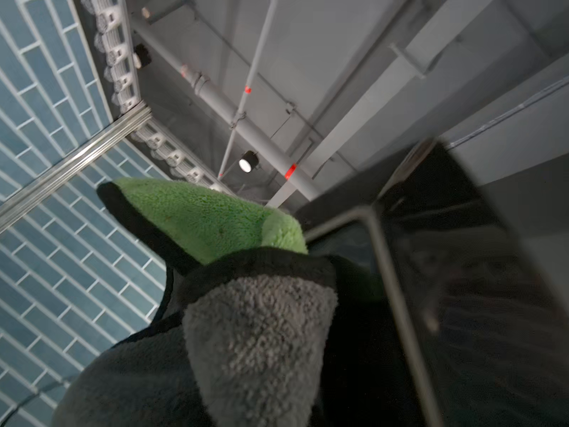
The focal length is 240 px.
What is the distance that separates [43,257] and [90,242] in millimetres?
104

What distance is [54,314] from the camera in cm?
51.1

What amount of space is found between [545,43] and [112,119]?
7.553 feet

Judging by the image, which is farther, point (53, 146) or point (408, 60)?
point (408, 60)

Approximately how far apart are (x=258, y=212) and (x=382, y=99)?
1.893 m

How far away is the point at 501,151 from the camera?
1568 mm

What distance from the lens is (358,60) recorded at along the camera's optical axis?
208.9 centimetres

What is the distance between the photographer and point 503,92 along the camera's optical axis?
1.812 meters

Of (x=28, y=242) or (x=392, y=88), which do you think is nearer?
(x=28, y=242)

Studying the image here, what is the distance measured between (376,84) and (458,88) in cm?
69.3

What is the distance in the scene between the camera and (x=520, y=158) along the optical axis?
1.543m

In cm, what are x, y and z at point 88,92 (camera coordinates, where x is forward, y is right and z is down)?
(54.7, -47.7, -27.5)

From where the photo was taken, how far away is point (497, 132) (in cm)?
152.8

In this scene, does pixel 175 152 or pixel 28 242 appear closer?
pixel 28 242

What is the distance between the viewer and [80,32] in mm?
451

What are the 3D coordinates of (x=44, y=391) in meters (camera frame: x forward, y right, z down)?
(0.465, -0.547, 0.378)

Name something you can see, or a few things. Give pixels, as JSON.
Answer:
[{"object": "cloth", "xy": [259, 325]}]

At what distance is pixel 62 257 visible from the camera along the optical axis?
0.551m
